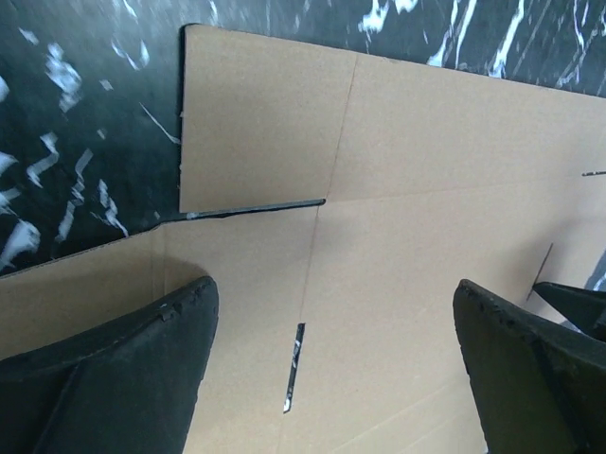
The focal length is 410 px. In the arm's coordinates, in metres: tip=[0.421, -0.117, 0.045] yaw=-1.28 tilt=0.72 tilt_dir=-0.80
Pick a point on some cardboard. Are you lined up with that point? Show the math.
Cardboard: pixel (347, 267)
Spot straight below the gripper: (292, 246)
Offset right in the image ≈ 0.028 m
Offset up in the image ≈ -0.024 m
Image right, in the arm's axes = (cos(yaw), sin(yaw)) = (cos(-1.28), sin(-1.28)) = (0.287, -0.958)
Image up, in the arm's axes = (-sin(yaw), cos(yaw)) = (0.958, 0.287)
Move = offset right · image right + offset up · image up = 0.028 · (0.287, -0.958) + (-0.024) · (0.958, 0.287) = (-0.015, -0.034) m
Target = tip + move = (0.421, -0.117) + (-0.015, -0.034) = (0.406, -0.151) m
Length of the move = √((-0.015)² + (-0.034)²) = 0.037 m
Lined up (within 0.02 m)? 0.037 ≥ 0.02, so no
